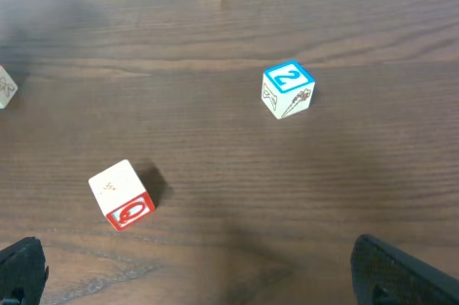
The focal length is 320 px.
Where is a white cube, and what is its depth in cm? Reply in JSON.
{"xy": [288, 86], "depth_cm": 23.7}
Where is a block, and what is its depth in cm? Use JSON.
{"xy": [120, 191], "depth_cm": 20.6}
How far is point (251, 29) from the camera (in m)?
0.332
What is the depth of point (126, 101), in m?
0.290
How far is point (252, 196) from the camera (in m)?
0.222
